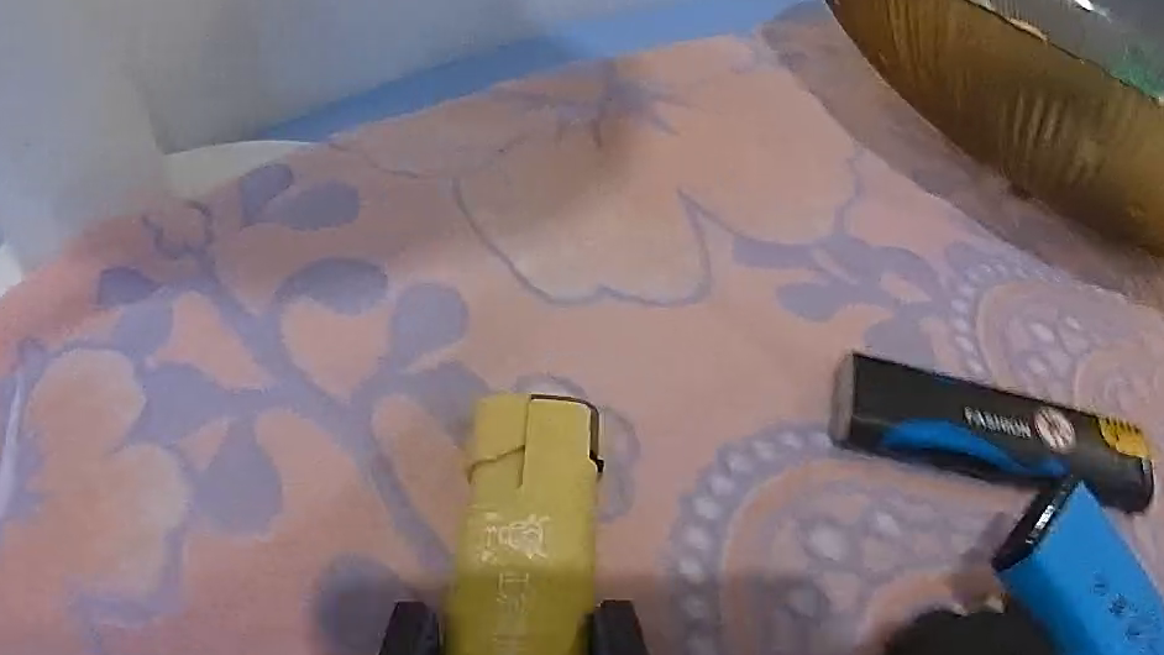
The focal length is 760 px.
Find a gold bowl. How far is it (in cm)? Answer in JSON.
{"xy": [1084, 132], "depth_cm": 13.7}
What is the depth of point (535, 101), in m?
0.219
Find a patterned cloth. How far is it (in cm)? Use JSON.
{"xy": [88, 529], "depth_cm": 12.8}
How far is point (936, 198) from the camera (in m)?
0.197
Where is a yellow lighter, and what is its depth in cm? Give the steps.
Location: (523, 634)
Edges: (441, 609), (590, 625)
Apparent span = sqrt((590 - 441)^2 + (625 - 609)^2) = 150 px
Actual span ≈ 2.4 cm
Depth = focal length * actual span / apparent span = 760 * 2.4 / 150 = 12.2 cm
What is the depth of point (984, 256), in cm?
18.2
